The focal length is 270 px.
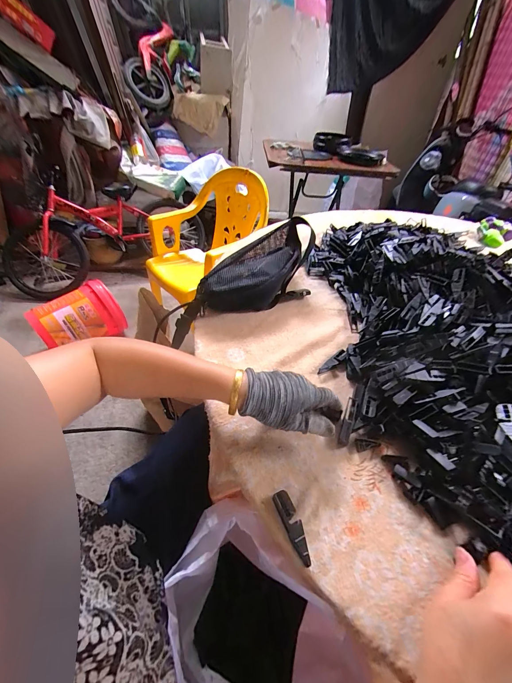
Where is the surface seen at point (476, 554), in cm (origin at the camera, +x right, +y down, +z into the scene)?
(21.0, 20.2, 25.9)

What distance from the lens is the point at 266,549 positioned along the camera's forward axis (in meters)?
0.41

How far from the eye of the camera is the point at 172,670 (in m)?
0.28

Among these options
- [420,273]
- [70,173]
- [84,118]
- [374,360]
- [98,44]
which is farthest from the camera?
[70,173]

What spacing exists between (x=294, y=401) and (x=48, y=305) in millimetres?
1341

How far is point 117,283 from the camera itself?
175.1 centimetres

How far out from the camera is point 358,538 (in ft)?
0.90

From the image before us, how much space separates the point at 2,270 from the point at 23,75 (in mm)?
988

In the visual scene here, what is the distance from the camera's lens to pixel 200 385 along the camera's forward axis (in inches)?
12.50

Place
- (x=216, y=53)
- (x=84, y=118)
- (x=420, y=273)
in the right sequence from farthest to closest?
1. (x=216, y=53)
2. (x=84, y=118)
3. (x=420, y=273)

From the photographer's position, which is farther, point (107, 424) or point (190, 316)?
point (107, 424)

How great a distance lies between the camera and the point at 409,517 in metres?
0.29

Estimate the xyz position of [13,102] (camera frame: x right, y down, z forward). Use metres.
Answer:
(-1.046, -1.035, 1.175)

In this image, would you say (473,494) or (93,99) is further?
(93,99)

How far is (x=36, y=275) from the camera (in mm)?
1639

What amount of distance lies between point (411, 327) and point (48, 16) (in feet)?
5.27

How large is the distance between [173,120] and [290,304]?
220.9cm

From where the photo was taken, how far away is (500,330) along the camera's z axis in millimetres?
395

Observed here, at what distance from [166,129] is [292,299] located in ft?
6.09

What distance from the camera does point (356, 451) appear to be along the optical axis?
0.34m

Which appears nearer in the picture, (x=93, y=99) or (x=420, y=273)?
(x=420, y=273)

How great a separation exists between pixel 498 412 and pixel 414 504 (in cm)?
15.7

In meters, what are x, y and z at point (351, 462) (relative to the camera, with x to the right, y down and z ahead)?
(0.116, 0.146, 0.328)
